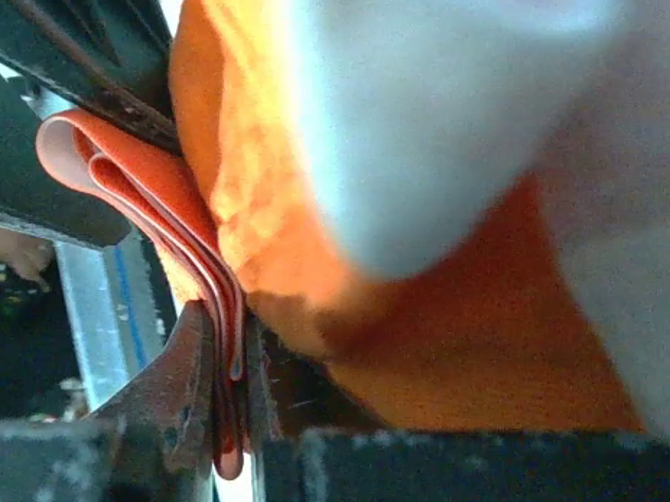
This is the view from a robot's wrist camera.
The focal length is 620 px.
Question: Kindly provide the distance between the surface at (240, 100) and the surface at (517, 320).
1) 0.06 m 2) 0.22 m 3) 0.11 m 4) 0.03 m
Answer: 1) 0.06 m

Question: Could you estimate how far the surface at (513, 296) is from the camera?
1) 0.09 m 2) 0.14 m
Answer: 1) 0.09 m

Question: Estimate how far from the lens the surface at (280, 153) is.
1) 0.52 m 2) 0.17 m 3) 0.10 m 4) 0.30 m
Answer: 3) 0.10 m

Question: How distant is the surface at (280, 153) from the surface at (129, 16)?
1) 0.15 m 2) 0.09 m 3) 0.23 m 4) 0.06 m
Answer: 4) 0.06 m

Question: From the camera, how far is the surface at (240, 100)?
1) 0.05 m 2) 0.10 m
Answer: 2) 0.10 m

Question: Along the viewing direction, how far away is the surface at (517, 320)?
1) 0.05 m 2) 0.15 m 3) 0.27 m 4) 0.09 m
Answer: 4) 0.09 m

Question: I'd like the distance from the camera to the surface at (517, 312).
1) 0.09 m 2) 0.05 m
Answer: 1) 0.09 m

